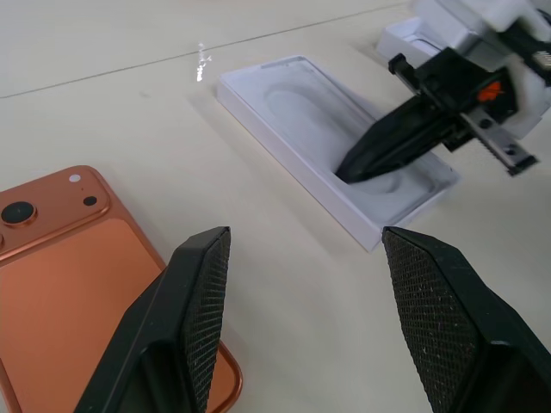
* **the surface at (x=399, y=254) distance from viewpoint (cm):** 9
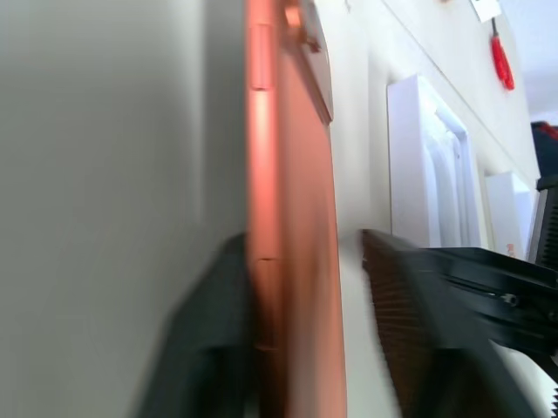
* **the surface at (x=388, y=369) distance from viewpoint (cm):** 8
